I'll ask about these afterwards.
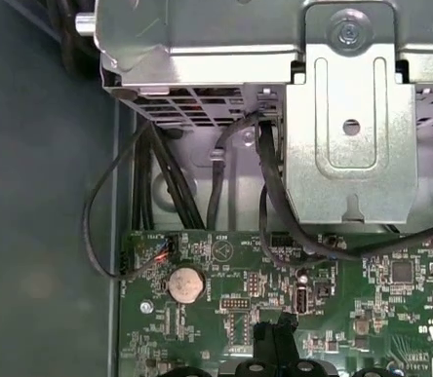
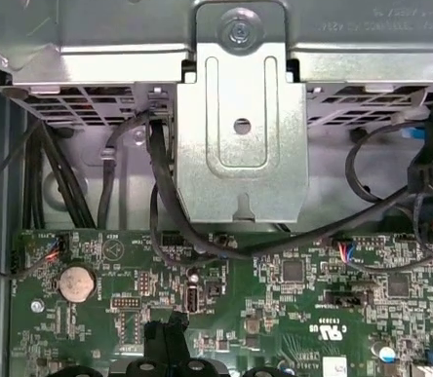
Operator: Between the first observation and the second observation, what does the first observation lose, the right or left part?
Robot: right
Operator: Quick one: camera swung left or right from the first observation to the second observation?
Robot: right
